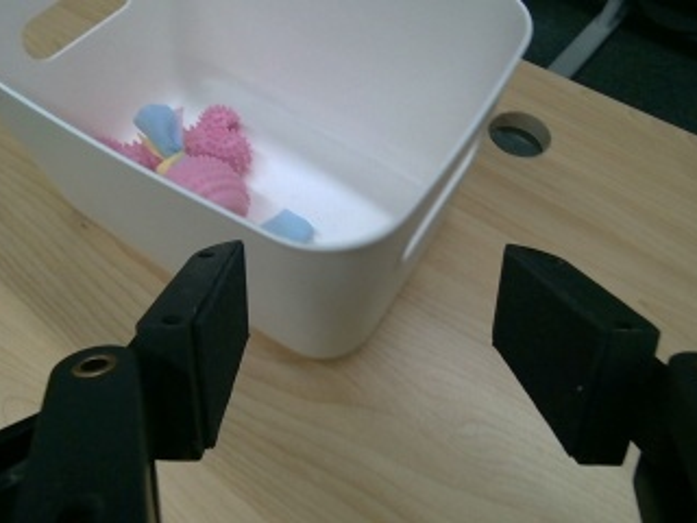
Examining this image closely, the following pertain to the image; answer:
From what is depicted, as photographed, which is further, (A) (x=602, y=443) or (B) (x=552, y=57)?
(B) (x=552, y=57)

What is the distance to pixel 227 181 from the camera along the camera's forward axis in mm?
303

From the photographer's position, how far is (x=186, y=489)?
0.252 meters

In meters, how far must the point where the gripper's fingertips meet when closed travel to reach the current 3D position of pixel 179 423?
0.054

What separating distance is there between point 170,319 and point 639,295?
1.097 feet

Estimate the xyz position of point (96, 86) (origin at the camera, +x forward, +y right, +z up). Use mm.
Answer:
(320, -174, 121)

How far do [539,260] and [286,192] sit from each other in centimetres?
26.5

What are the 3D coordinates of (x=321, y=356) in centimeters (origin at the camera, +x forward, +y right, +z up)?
(27.1, -1.6, -5.4)

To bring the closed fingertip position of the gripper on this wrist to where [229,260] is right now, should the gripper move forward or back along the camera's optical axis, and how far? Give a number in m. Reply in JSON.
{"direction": "back", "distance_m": 0.019}

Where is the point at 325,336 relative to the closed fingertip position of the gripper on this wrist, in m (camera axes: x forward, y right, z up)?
(0.125, -0.017, -0.031)

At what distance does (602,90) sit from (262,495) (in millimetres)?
1516

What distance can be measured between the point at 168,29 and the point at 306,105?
0.380ft

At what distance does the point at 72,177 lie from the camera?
9.48 inches

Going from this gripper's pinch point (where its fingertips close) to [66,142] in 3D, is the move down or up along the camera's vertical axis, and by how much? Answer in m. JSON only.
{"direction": "up", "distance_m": 0.057}

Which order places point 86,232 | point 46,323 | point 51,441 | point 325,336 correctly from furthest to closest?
point 86,232, point 46,323, point 325,336, point 51,441

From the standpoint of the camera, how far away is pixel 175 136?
1.108 ft

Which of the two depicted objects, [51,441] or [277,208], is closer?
[51,441]

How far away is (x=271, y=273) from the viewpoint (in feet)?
0.602

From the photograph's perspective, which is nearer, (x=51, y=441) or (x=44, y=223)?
(x=51, y=441)

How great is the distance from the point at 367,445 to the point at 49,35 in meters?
0.447

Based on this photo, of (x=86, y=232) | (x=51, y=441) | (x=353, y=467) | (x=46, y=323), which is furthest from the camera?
(x=86, y=232)

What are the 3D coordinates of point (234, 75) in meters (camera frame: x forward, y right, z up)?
(0.380, -0.093, 0.151)

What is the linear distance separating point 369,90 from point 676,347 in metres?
0.260

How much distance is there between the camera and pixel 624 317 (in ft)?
0.245

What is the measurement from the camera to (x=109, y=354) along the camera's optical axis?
68mm

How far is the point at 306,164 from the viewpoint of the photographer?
13.93 inches

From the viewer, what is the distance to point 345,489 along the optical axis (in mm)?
256
